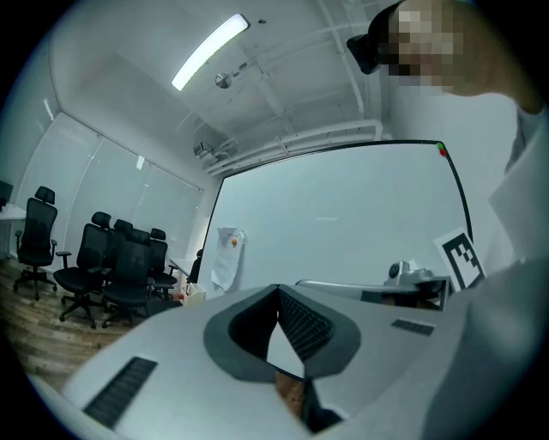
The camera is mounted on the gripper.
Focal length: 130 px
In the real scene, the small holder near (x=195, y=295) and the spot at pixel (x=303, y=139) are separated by 213.6 cm, point to point.
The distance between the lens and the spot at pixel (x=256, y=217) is 56.0 cm.
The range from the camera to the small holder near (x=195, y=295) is 55.3 cm.
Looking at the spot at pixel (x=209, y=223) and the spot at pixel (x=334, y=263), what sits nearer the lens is the spot at pixel (x=334, y=263).
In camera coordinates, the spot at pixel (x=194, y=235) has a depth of 251.7 cm.
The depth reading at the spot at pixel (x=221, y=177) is 296.5 cm.
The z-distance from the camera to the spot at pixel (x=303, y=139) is 172.1 cm.
